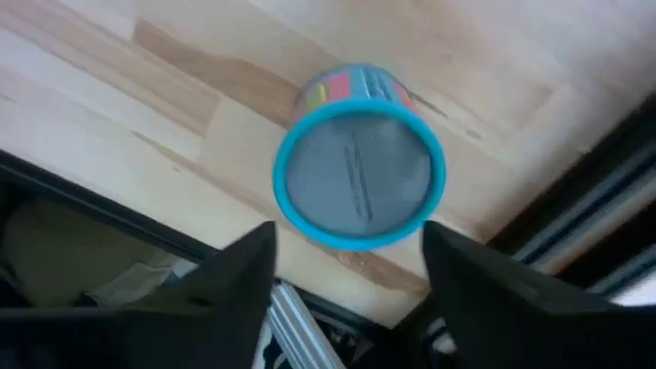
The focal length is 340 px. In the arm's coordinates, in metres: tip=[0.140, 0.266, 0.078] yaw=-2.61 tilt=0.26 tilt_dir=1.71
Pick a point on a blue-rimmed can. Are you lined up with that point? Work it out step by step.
Blue-rimmed can: pixel (359, 157)
Going straight down, the gripper lands at: (359, 183)
Gap right in the image ≈ -0.001 m
Gap up in the image ≈ 0.011 m
Image right, in the arm's axes = (cos(yaw), sin(yaw)) = (cos(-2.61), sin(-2.61)) = (-0.862, -0.507)
Image up, in the arm's axes = (-sin(yaw), cos(yaw)) = (0.507, -0.862)
Move = gap right * image right + gap up * image up = -0.001 * (-0.862, -0.507) + 0.011 * (0.507, -0.862) = (0.006, -0.009) m
New position = tip + move = (0.140, 0.266) + (0.006, -0.009) = (0.146, 0.257) m
Distance to move = sqrt(0.006^2 + (-0.009)^2) = 0.011 m
Lined up (within 0.02 m)? 0.011 < 0.02, so yes
